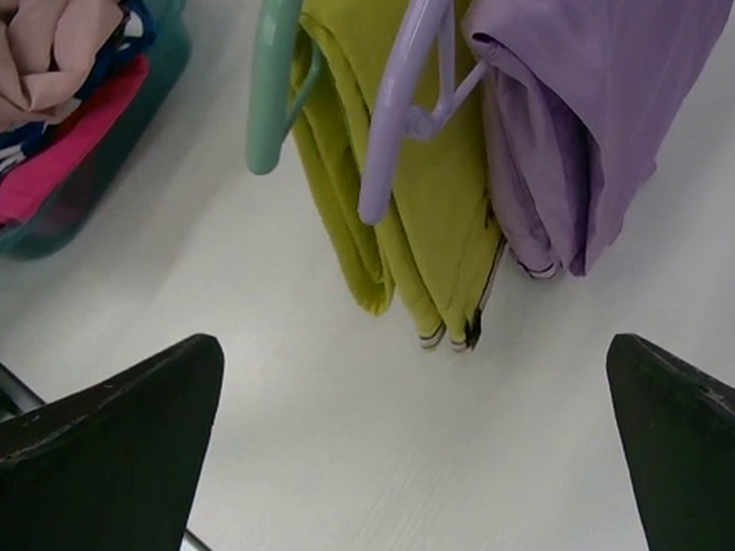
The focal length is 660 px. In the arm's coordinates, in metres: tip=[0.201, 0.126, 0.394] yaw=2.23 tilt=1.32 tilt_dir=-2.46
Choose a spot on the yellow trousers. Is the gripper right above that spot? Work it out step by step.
Yellow trousers: at (443, 211)
Going straight down, the gripper lands at: (476, 500)
Gap right in the image ≈ -0.004 m
Gap up in the image ≈ 0.127 m
Image right, in the arm's axes = (cos(yaw), sin(yaw)) = (cos(2.23), sin(2.23)) = (-0.612, 0.790)
Image up, in the arm's axes = (-sin(yaw), cos(yaw)) = (-0.790, -0.612)
Move = gap right * image right + gap up * image up = -0.004 * (-0.612, 0.790) + 0.127 * (-0.790, -0.612) = (-0.098, -0.081) m
Target = tip + move = (0.201, 0.126) + (-0.098, -0.081) = (0.103, 0.045) m
Length of the move = sqrt((-0.098)^2 + (-0.081)^2) = 0.127 m
Lined up (within 0.02 m)? 0.127 >= 0.02, so no
